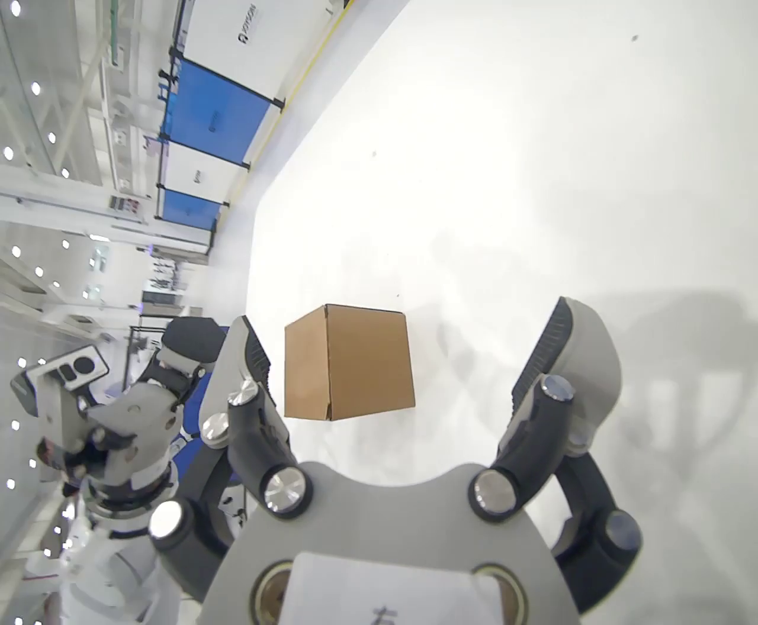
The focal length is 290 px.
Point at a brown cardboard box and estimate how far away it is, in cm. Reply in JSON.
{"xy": [346, 357], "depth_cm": 20.7}
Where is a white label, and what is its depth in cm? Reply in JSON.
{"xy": [335, 591], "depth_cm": 4.3}
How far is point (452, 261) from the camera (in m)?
0.230
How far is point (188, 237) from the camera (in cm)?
496.2
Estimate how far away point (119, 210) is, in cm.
408.1
